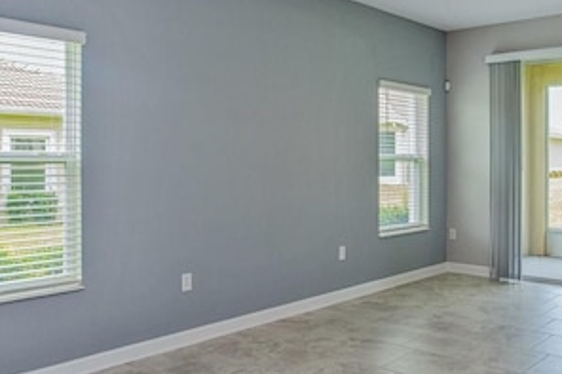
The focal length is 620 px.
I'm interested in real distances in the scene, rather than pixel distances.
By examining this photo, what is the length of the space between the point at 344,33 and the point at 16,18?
9.31 feet

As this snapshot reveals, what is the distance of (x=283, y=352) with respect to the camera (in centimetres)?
414

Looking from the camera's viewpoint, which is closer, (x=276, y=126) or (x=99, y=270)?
(x=99, y=270)

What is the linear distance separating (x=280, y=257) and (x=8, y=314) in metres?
2.05

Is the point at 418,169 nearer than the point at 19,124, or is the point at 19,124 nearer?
the point at 19,124

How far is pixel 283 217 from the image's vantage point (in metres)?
5.06

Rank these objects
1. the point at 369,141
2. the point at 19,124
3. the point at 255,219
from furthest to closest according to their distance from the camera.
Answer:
the point at 369,141, the point at 255,219, the point at 19,124

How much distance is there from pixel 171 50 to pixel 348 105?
1891mm

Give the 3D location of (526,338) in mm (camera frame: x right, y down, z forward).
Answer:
(1739, 1071, 4209)

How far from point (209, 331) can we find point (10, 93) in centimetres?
204

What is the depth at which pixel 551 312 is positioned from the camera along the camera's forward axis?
490 cm

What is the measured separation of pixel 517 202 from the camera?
243 inches

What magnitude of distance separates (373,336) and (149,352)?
4.98 ft

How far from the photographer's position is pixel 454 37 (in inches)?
261

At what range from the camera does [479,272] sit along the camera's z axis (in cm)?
651

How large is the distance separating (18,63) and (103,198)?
905 mm

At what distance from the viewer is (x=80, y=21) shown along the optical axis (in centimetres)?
382

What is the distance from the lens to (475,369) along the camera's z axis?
12.0 feet

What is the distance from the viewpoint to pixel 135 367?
13.0ft

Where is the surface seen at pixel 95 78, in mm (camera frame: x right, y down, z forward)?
(-1094, -659, 3896)

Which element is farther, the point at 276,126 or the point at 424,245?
the point at 424,245

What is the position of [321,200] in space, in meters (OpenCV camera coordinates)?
(0.37, 0.11, 5.39)

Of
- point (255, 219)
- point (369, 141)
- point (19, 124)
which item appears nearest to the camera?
point (19, 124)
